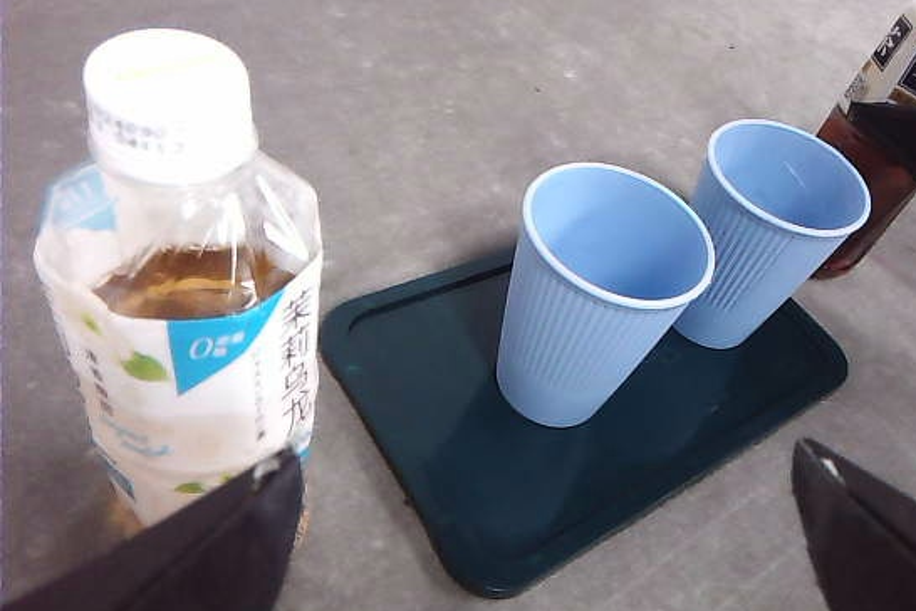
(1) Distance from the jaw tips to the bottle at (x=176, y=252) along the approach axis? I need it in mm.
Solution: That'd be 53 mm.
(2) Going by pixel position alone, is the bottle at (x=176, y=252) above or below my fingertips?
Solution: In the image, the bottle at (x=176, y=252) is above the fingertips.
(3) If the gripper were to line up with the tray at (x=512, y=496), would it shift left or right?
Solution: Left, that's it.
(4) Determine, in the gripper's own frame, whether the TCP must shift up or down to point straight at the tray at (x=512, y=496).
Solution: It's down in the gripper's frame.
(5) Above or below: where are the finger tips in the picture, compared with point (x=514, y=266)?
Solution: The finger tips appear below point (x=514, y=266) in the picture.
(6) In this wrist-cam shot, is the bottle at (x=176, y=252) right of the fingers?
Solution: No
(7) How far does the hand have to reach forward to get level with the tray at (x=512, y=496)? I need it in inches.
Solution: Something like 7.2 in.
